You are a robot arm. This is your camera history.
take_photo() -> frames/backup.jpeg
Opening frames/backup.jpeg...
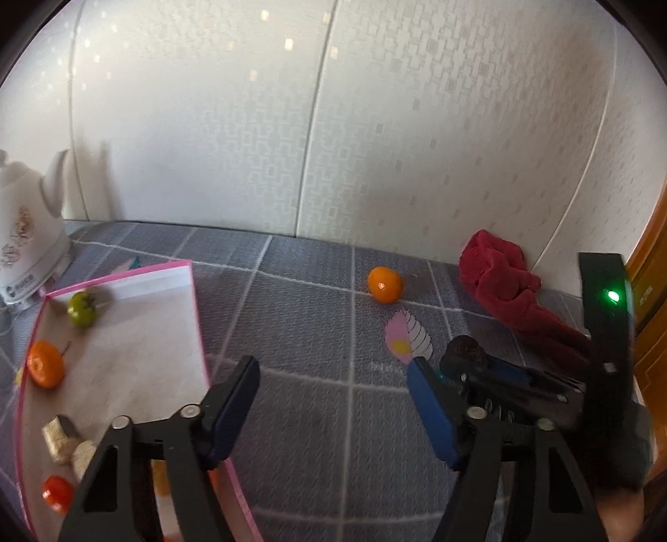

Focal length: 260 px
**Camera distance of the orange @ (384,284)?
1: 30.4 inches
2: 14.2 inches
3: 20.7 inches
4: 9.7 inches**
4

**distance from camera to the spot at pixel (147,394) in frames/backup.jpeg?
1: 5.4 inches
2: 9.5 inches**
1

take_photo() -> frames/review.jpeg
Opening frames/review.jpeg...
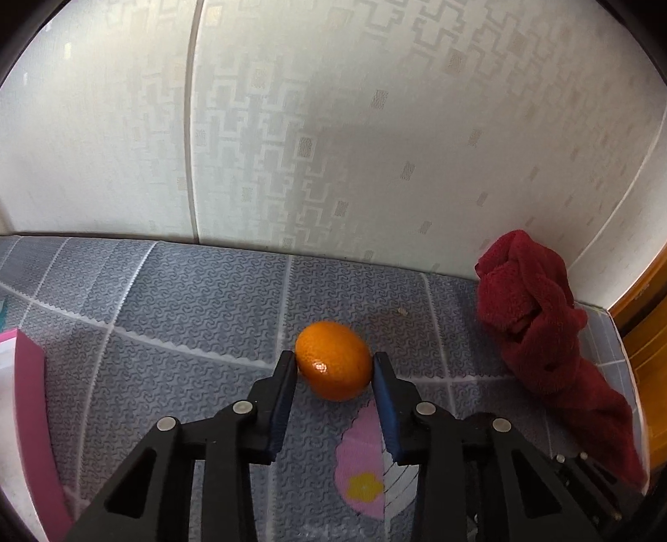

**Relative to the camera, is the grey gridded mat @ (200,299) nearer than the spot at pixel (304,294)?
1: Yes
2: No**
1

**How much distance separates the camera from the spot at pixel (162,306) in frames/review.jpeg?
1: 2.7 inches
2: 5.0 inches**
2

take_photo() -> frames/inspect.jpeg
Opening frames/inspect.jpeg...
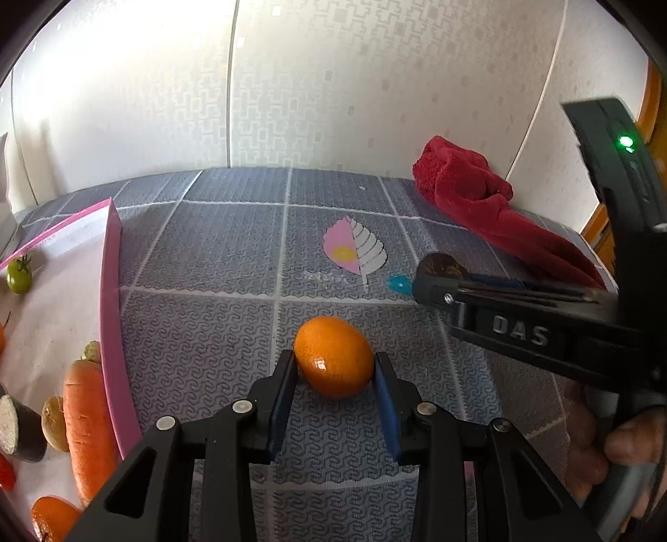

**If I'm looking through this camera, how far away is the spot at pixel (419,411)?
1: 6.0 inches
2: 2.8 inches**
2

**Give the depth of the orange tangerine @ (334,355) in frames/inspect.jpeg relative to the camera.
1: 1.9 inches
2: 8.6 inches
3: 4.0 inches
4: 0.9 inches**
3

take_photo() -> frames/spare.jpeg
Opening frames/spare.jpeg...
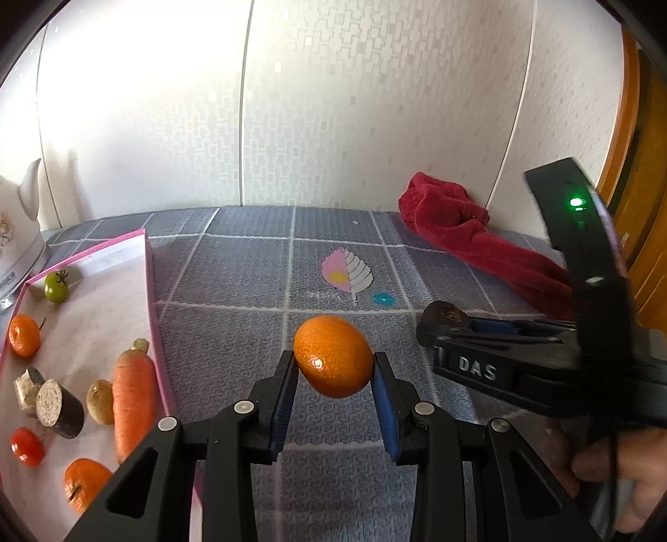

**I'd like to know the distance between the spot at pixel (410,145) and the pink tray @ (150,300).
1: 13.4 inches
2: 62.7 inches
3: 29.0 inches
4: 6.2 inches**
1

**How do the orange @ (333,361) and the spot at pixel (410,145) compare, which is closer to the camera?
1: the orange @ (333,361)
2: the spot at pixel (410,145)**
1

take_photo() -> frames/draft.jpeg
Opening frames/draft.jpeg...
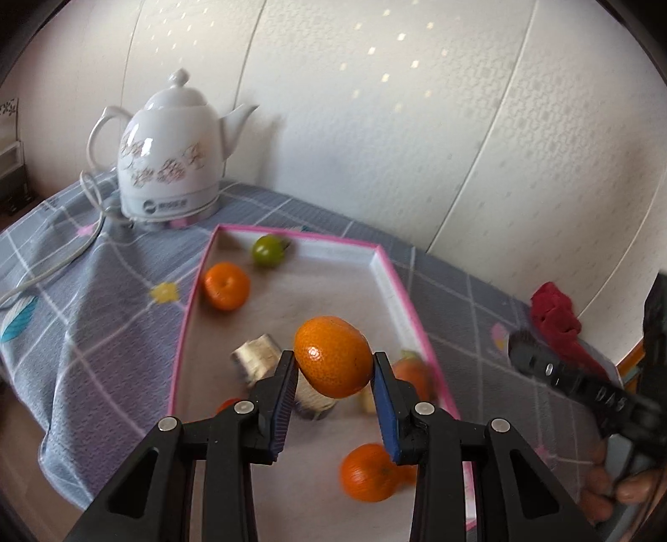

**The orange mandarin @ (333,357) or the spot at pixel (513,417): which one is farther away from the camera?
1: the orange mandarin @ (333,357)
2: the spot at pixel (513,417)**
2

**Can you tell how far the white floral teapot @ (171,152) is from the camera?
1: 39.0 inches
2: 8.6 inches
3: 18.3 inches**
2

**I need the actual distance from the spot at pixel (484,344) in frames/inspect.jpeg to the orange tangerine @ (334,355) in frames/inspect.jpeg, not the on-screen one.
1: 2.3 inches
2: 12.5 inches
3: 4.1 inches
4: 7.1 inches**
1

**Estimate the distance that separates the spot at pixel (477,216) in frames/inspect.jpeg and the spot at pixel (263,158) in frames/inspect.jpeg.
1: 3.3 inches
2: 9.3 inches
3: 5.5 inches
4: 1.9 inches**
2

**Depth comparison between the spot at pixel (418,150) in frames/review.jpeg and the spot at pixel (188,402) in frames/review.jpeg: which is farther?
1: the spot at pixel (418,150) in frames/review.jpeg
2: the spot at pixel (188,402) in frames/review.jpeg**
1

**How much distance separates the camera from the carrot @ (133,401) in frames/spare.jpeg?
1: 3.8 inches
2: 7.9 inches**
1

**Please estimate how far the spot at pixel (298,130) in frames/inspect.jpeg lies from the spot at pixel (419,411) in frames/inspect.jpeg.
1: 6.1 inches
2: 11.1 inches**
2

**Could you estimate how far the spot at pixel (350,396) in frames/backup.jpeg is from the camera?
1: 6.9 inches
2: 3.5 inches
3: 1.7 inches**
1

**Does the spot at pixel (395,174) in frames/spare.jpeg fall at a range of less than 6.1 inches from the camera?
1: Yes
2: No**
2

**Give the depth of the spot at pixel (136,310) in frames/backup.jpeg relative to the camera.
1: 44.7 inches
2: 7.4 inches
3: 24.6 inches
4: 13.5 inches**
2

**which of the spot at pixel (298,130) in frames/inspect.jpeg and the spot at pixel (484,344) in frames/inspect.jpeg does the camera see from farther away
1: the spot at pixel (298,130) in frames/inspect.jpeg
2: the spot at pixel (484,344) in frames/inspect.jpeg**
1

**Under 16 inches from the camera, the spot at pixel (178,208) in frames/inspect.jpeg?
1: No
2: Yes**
2

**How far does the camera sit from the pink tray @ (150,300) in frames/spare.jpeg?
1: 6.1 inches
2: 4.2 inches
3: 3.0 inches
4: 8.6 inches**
1

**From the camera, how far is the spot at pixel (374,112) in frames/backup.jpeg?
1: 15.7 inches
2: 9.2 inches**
2

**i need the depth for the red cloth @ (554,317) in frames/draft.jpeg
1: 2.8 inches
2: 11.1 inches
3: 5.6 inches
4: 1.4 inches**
2

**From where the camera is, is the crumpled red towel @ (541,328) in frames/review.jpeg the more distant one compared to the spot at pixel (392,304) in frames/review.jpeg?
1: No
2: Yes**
1

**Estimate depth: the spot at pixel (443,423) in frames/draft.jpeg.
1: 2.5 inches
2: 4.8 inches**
1

